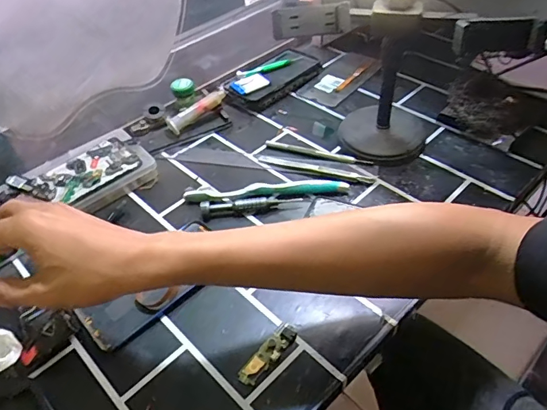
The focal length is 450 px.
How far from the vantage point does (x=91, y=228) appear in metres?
0.31

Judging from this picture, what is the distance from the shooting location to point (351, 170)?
0.54 m

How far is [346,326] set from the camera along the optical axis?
0.41 meters

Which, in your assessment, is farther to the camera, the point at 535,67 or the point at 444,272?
the point at 535,67

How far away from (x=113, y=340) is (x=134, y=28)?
38.2 centimetres

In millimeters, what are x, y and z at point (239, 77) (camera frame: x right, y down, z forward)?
(-50, -188, 665)

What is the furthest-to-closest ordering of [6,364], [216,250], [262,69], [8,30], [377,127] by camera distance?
[262,69] > [377,127] > [8,30] > [6,364] > [216,250]

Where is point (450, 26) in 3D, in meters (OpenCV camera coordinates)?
(0.186, -0.188, 0.474)

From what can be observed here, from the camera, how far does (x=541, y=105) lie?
57.0 cm

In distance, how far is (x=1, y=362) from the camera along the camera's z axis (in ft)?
1.21

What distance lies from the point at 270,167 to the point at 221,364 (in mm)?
252

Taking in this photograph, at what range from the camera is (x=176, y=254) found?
0.998ft

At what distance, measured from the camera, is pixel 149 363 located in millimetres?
392

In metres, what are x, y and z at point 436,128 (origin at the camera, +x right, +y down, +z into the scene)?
(0.211, -0.099, 0.583)

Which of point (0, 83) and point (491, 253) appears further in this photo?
point (0, 83)

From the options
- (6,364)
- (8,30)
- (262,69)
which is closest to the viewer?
(6,364)

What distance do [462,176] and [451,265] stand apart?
0.23 metres

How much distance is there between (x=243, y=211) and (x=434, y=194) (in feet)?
0.71

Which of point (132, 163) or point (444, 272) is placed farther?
point (132, 163)

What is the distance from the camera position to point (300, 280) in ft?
1.08

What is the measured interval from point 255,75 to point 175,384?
0.44m

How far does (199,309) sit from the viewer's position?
1.383 feet

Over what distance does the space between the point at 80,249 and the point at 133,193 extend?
0.25m
